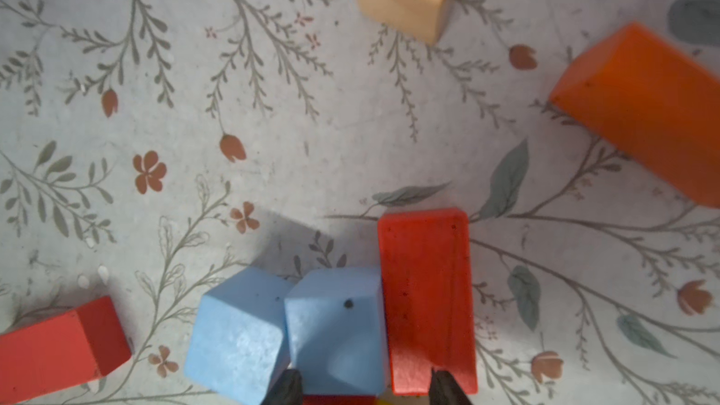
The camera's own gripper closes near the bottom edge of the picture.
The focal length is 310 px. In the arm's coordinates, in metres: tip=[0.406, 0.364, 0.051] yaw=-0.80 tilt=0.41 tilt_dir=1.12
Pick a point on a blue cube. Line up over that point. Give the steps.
Blue cube: at (336, 326)
Going straight down, the gripper lands at: (367, 389)
Error right in the picture: about -0.009 m
Error up in the picture: about 0.018 m
Picture right, in the arm's axes = (cos(yaw), sin(yaw)) = (cos(-0.80), sin(-0.80)) = (0.697, -0.717)
Picture up, in the arm's axes = (-sin(yaw), cos(yaw)) = (0.717, 0.697)
Move = error right * picture right + error up * picture up = -0.009 * (0.697, -0.717) + 0.018 * (0.717, 0.697) = (0.007, 0.019) m
Goal = tip + move = (0.406, 0.364) + (0.007, 0.019) = (0.413, 0.383) m
Distance to move = sqrt(0.007^2 + 0.019^2) = 0.02025 m
Lined up already (within 0.02 m)? 0.02025 >= 0.02, so no
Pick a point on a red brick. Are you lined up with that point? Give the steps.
Red brick: at (426, 302)
Going straight down, the gripper lands at: (367, 389)
Error right in the picture: about 0.018 m
Error up in the picture: about 0.021 m
Picture right, in the arm's axes = (cos(yaw), sin(yaw)) = (cos(-0.80), sin(-0.80)) = (0.697, -0.717)
Picture up, in the arm's axes = (-sin(yaw), cos(yaw)) = (0.717, 0.697)
Move = error right * picture right + error up * picture up = 0.018 * (0.697, -0.717) + 0.021 * (0.717, 0.697) = (0.028, 0.002) m
Goal = tip + move = (0.406, 0.364) + (0.028, 0.002) = (0.434, 0.366) m
Distance to move = sqrt(0.028^2 + 0.002^2) = 0.028 m
Lined up (within 0.02 m)? 0.028 >= 0.02, so no
